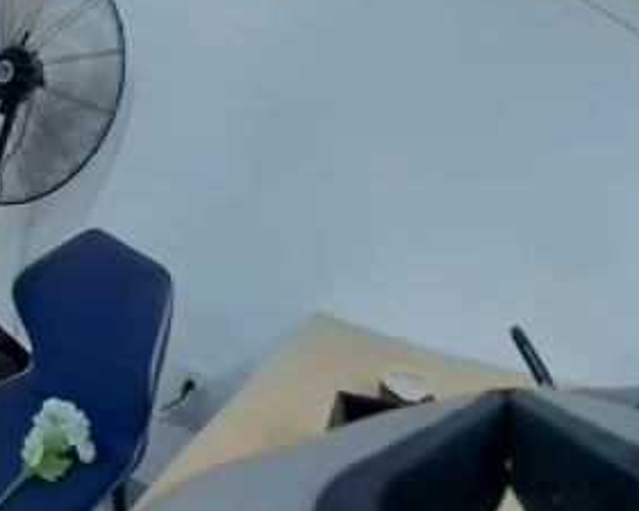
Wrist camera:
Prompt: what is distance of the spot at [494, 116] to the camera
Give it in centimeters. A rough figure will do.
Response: 99

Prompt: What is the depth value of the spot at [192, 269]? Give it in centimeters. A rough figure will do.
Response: 125

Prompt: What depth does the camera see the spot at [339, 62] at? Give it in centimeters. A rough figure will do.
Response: 110

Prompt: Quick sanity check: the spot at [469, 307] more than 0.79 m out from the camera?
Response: yes

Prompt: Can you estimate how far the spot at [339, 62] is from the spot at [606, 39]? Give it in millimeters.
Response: 1063

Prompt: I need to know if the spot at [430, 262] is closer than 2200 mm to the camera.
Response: yes

